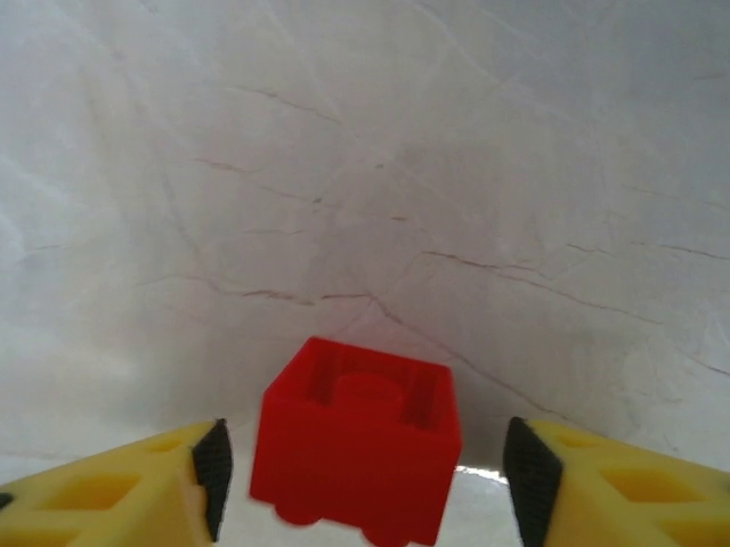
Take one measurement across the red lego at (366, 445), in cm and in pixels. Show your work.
Physical span ≈ 3.0 cm
Edges: (260, 422), (454, 465)
Span in pixels = √((454 - 260)² + (465 - 422)²) = 199 px
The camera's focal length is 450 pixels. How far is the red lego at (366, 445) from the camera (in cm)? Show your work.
Distance from the camera = focal length × physical span / span in pixels = 450 × 3.0 / 199 = 6.8 cm
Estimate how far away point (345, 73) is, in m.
0.09
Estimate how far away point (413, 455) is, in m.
0.07
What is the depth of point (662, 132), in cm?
8.3
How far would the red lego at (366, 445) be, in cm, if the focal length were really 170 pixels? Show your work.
Distance from the camera = focal length × physical span / span in pixels = 170 × 3.0 / 199 = 2.6 cm
